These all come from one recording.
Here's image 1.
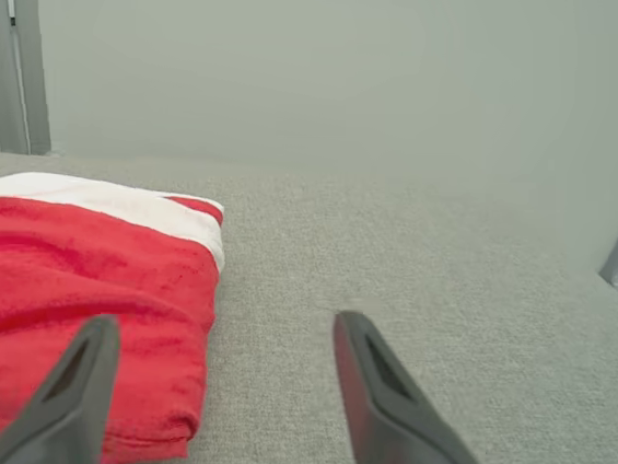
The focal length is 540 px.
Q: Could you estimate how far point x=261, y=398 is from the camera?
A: 23.5 cm
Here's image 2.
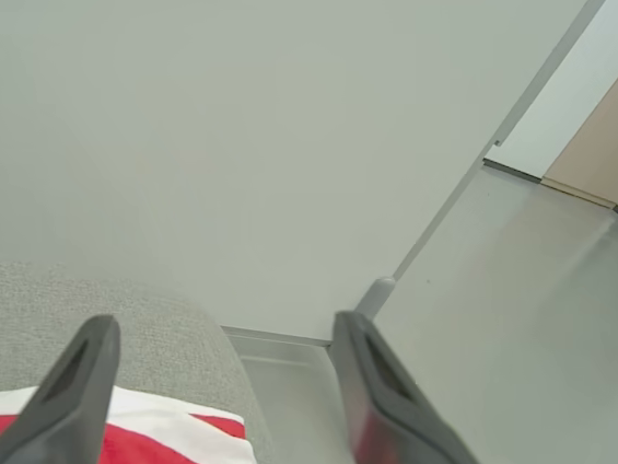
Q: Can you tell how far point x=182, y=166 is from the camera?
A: 70.8 cm
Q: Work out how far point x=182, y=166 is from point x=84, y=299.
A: 35.8 cm
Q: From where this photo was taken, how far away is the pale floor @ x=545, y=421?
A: 144.8 cm
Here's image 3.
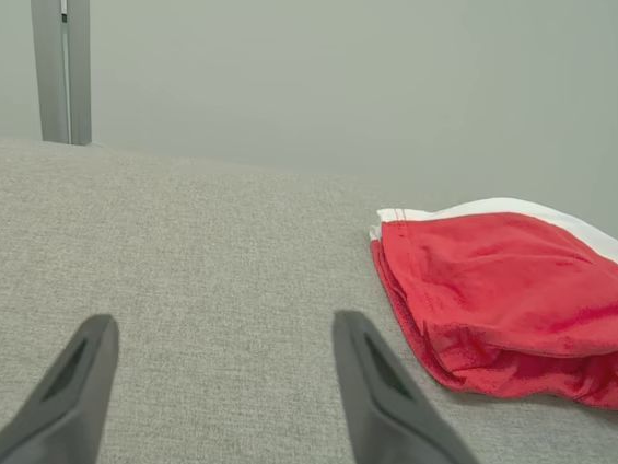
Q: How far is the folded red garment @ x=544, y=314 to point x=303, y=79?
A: 57.9 cm
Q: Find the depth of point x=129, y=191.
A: 38.1 cm
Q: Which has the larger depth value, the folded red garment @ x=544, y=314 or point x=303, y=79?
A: point x=303, y=79
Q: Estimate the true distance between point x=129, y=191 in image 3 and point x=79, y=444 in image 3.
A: 32.6 cm
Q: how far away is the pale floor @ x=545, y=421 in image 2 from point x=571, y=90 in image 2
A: 252.8 cm
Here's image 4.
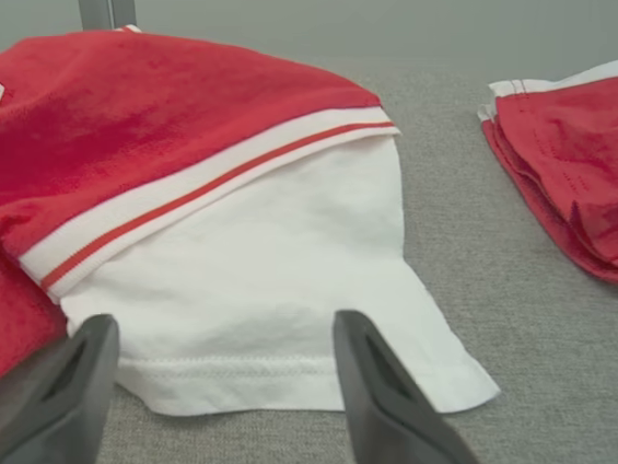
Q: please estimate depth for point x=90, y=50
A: 20.3 cm
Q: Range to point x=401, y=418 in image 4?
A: 8.1 cm
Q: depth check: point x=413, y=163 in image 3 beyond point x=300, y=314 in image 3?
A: yes
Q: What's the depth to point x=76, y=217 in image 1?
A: 23.6 cm
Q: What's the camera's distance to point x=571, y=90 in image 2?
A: 345.1 cm
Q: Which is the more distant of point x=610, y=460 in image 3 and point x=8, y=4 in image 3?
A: point x=8, y=4 in image 3
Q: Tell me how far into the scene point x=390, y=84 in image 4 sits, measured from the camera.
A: 39.1 cm
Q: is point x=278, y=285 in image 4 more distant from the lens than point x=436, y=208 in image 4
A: no
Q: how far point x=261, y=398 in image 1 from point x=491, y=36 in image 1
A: 71.0 cm
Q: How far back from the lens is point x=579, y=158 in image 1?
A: 92.7 cm
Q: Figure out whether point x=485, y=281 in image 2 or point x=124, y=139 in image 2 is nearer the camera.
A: point x=124, y=139 in image 2
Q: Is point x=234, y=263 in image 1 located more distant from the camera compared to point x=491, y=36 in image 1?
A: no
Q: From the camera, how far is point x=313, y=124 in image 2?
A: 74.0 cm
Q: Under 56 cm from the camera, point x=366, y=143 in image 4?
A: yes
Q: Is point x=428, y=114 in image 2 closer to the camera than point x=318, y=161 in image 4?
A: no
